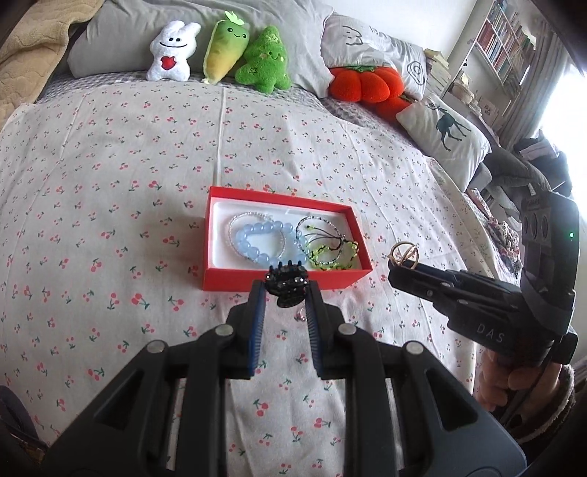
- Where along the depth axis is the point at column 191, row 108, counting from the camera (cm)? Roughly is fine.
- 34 centimetres
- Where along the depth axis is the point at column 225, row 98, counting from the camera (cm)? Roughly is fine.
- 38 centimetres
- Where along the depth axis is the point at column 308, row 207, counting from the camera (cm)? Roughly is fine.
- 27 centimetres
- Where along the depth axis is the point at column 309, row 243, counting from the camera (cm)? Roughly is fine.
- 25 centimetres
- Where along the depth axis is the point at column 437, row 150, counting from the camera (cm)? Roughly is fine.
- 67 centimetres
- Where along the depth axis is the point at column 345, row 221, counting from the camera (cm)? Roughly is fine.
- 29 centimetres
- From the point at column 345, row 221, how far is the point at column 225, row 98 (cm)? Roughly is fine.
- 33 centimetres
